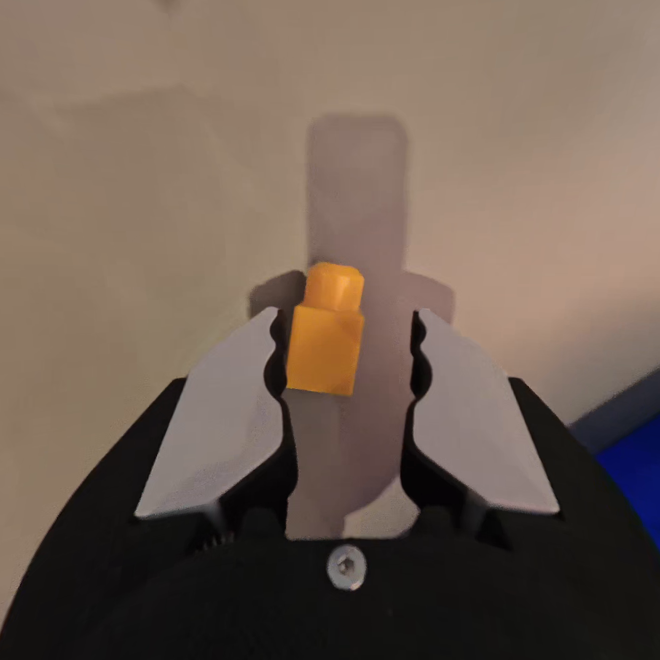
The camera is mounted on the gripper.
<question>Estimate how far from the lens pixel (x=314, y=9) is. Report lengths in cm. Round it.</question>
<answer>The depth is 15 centimetres.</answer>
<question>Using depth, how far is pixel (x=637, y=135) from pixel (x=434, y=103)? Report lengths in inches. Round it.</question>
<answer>4 inches</answer>
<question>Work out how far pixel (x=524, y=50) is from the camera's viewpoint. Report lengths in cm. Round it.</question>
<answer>Estimated at 15 centimetres.</answer>
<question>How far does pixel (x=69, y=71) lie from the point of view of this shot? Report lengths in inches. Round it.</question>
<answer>Roughly 6 inches from the viewpoint.</answer>
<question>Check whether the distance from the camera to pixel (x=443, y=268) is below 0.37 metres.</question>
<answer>Yes</answer>
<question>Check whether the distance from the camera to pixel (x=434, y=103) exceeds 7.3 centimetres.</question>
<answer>Yes</answer>
